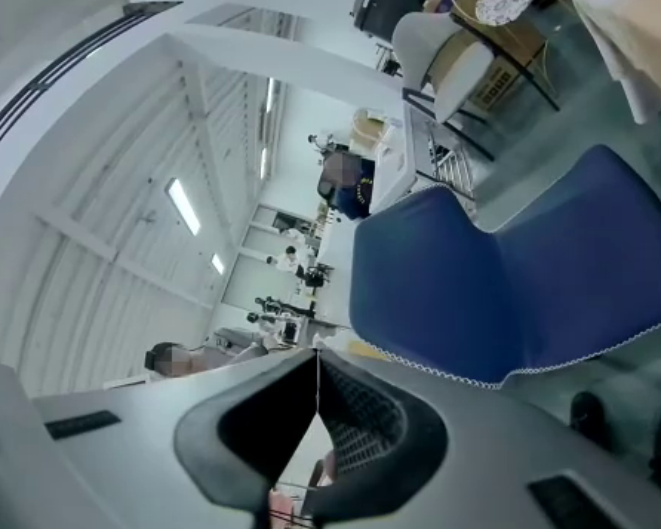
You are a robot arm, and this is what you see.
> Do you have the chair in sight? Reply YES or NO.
YES
